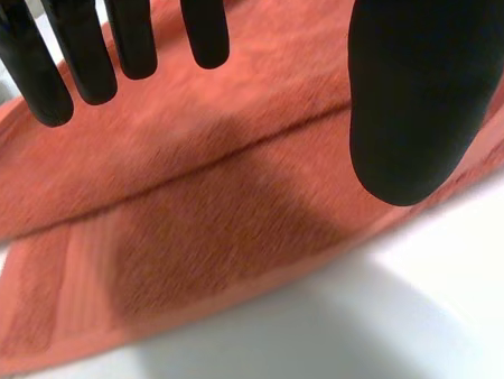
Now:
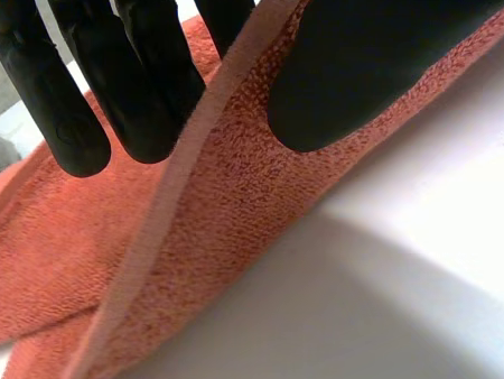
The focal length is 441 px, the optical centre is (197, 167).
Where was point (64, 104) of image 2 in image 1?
moved
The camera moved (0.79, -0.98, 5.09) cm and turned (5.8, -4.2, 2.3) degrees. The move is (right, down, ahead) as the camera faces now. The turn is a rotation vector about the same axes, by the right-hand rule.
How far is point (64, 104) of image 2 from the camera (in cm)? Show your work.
In image 1: it moved, so can't triangulate
Estimated depth ≈ 12.2 cm
